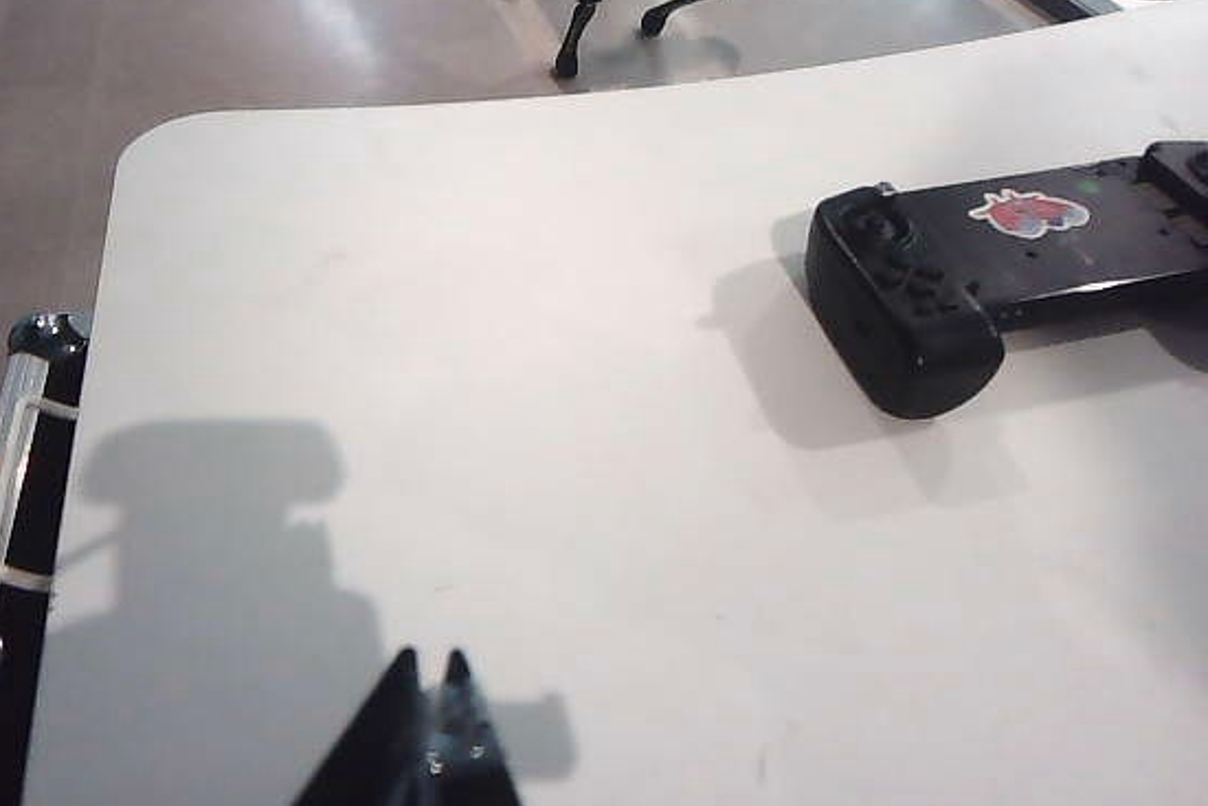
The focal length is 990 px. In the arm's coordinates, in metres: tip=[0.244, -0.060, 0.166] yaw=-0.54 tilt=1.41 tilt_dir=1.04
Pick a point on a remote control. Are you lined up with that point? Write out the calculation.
Remote control: pixel (989, 273)
Spot straight below the gripper: below the image
Offset right in the image ≈ 0.188 m
Offset up in the image ≈ 0.281 m
Image right, in the arm's axes = (cos(yaw), sin(yaw)) = (cos(-0.54), sin(-0.54)) = (0.858, -0.514)
Image up, in the arm's axes = (-sin(yaw), cos(yaw)) = (0.514, 0.858)
Move = offset right × image right + offset up × image up = 0.188 × (0.858, -0.514) + 0.281 × (0.514, 0.858) = (0.306, 0.144) m
Goal = tip + move = (0.244, -0.060) + (0.306, 0.144) = (0.550, 0.084) m
Distance to move = √(0.306² + 0.144²) = 0.338 m
Lined up (within 0.02 m)? 0.338 ≥ 0.02, so no
